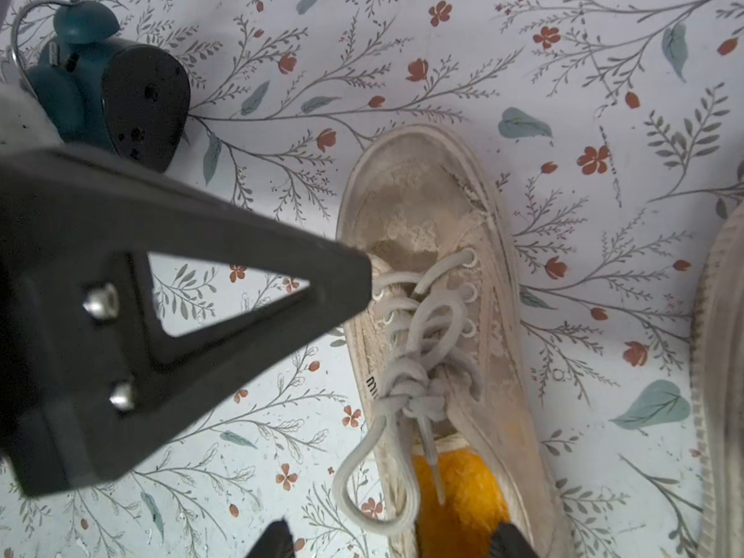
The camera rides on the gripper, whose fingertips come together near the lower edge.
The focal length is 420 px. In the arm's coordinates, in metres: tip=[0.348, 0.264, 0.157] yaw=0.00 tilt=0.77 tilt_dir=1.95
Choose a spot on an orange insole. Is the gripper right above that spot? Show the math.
Orange insole: pixel (452, 513)
Where the gripper would land: (462, 493)
Error right in the image: about -0.005 m
Error up in the image: about -0.008 m
Image right, in the arm's axes = (cos(yaw), sin(yaw)) = (cos(0.00), sin(0.00)) = (1.000, 0.000)
Image up, in the arm's axes = (-sin(yaw), cos(yaw)) = (0.000, 1.000)
Move = error right * image right + error up * image up = -0.005 * (1.000, 0.000) + (-0.008) * (0.000, 1.000) = (-0.005, -0.008) m
Goal = tip + move = (0.348, 0.264) + (-0.005, -0.008) = (0.343, 0.256) m
Distance to move = sqrt((-0.005)^2 + (-0.008)^2) = 0.009 m
Lined up (within 0.02 m)? 0.009 < 0.02, so yes
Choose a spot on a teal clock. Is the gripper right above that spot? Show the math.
Teal clock: pixel (78, 87)
Where the gripper would land: (462, 493)
Error right in the image: about -0.232 m
Error up in the image: about 0.217 m
Image right, in the arm's axes = (cos(yaw), sin(yaw)) = (cos(0.00), sin(0.00)) = (1.000, 0.000)
Image up, in the arm's axes = (-sin(yaw), cos(yaw)) = (0.000, 1.000)
Move = error right * image right + error up * image up = -0.232 * (1.000, 0.000) + 0.217 * (0.000, 1.000) = (-0.232, 0.217) m
Goal = tip + move = (0.348, 0.264) + (-0.232, 0.217) = (0.116, 0.481) m
Distance to move = sqrt((-0.232)^2 + 0.217^2) = 0.318 m
Lined up (within 0.02 m)? 0.318 >= 0.02, so no
